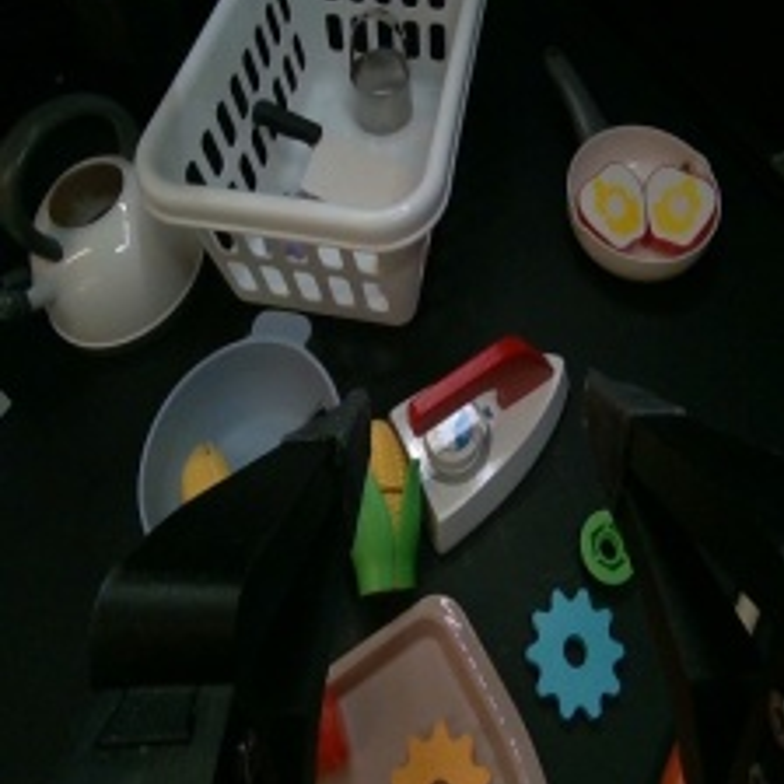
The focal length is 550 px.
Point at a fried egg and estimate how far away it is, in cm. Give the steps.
Pixel: (649, 201)
Endpoints: (649, 210), (715, 210)
Size in the image = 715 - 649 = 66 px
Physical size: about 4.9 cm
Distance = focal length * physical size / size in the image = 550 * 4.9 / 66 = 40.8 cm
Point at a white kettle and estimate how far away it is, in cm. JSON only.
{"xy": [92, 246], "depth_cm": 38.8}
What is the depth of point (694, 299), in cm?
42.6
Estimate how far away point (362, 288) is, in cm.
38.1
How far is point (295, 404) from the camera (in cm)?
37.5
